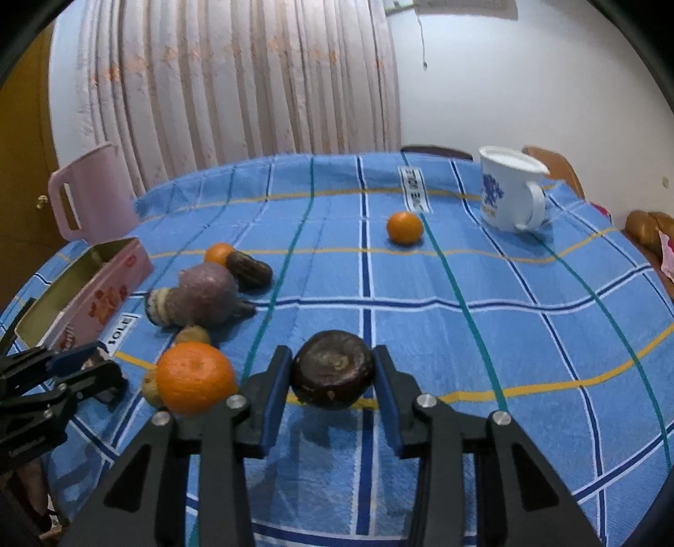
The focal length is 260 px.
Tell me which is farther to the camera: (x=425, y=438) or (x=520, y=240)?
(x=520, y=240)

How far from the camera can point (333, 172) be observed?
0.38 m

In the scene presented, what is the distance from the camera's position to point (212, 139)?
1.04 m

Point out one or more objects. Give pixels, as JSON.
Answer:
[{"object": "dark round water chestnut", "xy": [334, 369]}]

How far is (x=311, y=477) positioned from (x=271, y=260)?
0.20 meters

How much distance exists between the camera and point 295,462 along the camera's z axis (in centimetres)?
10.5

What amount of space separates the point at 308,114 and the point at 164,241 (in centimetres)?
145.5

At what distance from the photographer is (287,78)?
111.3 cm

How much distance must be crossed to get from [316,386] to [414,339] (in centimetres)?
8.6

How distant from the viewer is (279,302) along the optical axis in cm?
20.3

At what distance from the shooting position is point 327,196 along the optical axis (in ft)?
1.22

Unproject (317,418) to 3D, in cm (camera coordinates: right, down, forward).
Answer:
(-0.6, 6.9, 12.4)

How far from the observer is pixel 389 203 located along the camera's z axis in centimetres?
34.6

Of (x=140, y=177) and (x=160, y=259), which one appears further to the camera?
(x=140, y=177)

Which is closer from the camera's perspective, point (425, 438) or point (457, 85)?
point (425, 438)

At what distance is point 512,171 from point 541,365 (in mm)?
222

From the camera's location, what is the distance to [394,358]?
0.489ft

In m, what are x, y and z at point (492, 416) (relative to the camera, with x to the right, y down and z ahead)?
(0.051, 0.040, 0.062)
